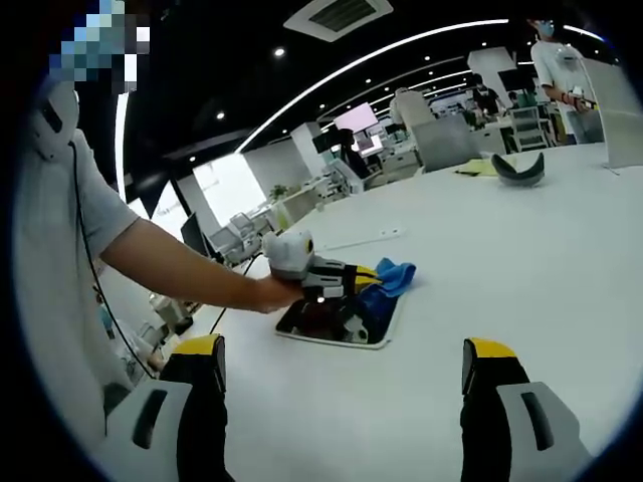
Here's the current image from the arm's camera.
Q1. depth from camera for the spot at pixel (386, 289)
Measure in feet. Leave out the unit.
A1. 1.1

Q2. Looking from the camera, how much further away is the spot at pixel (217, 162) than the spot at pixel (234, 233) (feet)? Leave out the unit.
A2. 2.8

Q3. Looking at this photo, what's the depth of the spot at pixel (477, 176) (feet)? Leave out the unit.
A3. 2.0

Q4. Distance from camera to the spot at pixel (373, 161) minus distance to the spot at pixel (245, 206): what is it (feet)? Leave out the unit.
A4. -6.1

